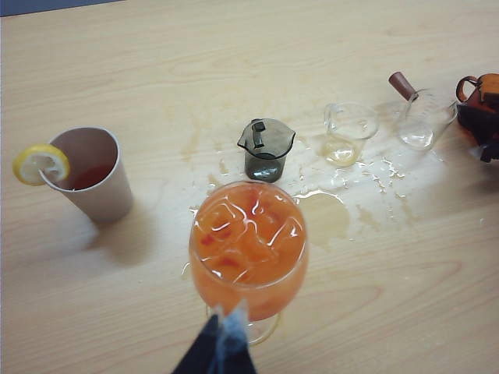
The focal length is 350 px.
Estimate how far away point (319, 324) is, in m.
0.363
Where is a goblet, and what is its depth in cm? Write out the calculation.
Location: (248, 242)
Opposite edges: (238, 303), (262, 182)
Size in the image = sqrt((262 - 238)^2 + (303 - 182)^2) = 123 px
Actual size ≈ 7.0 cm
Distance = focal length * actual size / size in the image = 350 * 7.0 / 123 = 19.9 cm
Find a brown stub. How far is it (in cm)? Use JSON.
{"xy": [401, 85], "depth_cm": 48.3}
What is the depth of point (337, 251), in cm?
40.3
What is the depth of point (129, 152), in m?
0.458
